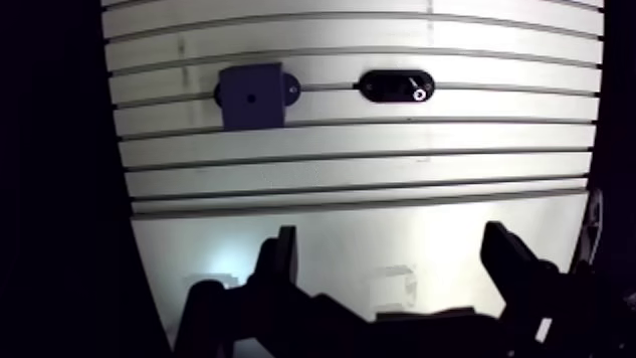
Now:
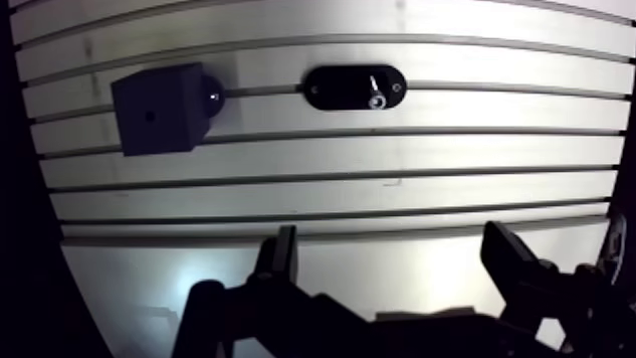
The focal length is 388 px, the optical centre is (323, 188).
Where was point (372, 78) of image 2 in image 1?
[411, 79]
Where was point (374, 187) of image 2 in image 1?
[409, 163]
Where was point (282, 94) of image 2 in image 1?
[343, 89]
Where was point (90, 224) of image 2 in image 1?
[163, 200]
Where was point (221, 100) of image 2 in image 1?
[298, 92]
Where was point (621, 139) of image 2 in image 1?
[593, 127]
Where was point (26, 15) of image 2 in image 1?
[119, 14]
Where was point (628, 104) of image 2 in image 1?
[597, 99]
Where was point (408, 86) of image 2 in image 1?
[435, 87]
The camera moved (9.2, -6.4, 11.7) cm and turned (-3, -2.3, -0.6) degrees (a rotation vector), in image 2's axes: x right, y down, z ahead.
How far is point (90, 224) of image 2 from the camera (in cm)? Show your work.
Same point in image 1: (163, 200)
Lens distortion: too large to triangulate
Depth by eye ≈ 45.9 cm
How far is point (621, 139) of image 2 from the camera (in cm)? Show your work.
Same point in image 1: (593, 127)
Lens distortion: too large to triangulate
Depth by eye ≈ 40.5 cm
